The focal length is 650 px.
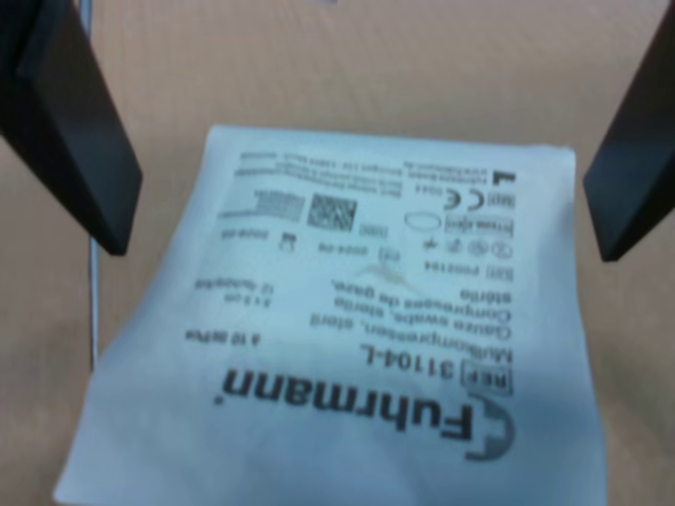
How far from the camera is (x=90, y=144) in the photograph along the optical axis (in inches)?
3.83

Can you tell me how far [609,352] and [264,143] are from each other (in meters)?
0.08

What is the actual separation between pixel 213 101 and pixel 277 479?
13.0 centimetres

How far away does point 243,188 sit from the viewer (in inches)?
4.83

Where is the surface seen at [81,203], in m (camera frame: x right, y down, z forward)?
(-0.039, -0.007, 0.099)

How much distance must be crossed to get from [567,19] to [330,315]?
0.618 ft

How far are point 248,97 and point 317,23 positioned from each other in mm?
51

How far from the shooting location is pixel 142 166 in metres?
0.17

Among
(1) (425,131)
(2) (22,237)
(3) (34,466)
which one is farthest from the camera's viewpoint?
(1) (425,131)

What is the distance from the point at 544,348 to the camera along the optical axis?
10.0cm

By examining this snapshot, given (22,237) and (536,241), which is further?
(22,237)

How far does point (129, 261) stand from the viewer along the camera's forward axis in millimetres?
144

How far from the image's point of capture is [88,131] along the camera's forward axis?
9.6 cm

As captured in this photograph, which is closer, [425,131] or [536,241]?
[536,241]

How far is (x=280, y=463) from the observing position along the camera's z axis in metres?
0.09

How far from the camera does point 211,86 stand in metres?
0.19

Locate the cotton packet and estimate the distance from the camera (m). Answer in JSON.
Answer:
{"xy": [348, 348], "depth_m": 0.098}

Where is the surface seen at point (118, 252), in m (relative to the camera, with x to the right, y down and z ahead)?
(-0.038, 0.000, 0.113)
